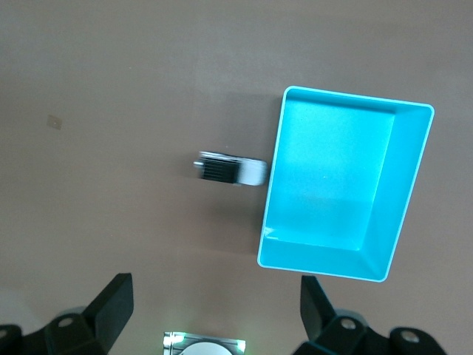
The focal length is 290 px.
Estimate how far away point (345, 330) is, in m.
0.100
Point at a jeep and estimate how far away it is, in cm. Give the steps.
Pixel: (230, 170)
Edge pixels: (228, 182), (232, 156)
Apparent span = √((232 - 228)² + (182 - 156)²) = 26 px
True span ≈ 5.0 cm
Distance from the camera = focal length × true span / apparent span = 290 × 5.0 / 26 = 55.8 cm
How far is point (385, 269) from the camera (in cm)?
52.8
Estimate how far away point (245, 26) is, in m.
0.519
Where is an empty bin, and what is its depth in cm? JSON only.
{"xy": [403, 186], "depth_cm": 50.0}
